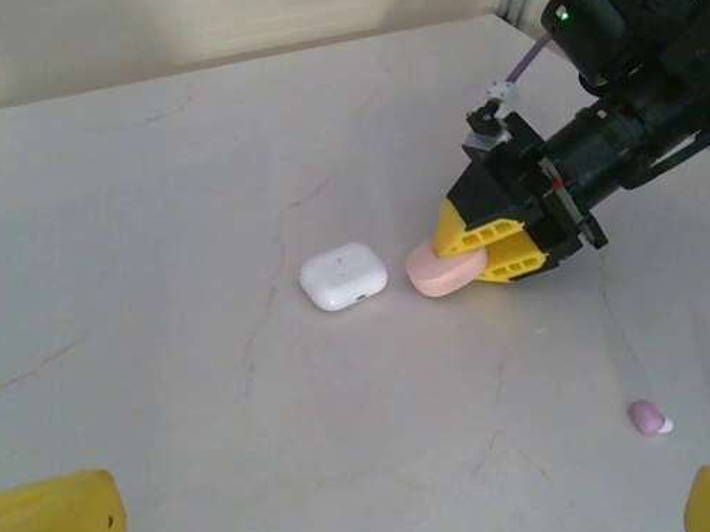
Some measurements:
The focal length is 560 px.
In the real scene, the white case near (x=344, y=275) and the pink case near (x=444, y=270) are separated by 70mm, point to point.
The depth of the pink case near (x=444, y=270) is 390mm.
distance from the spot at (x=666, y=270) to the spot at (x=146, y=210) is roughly 427mm
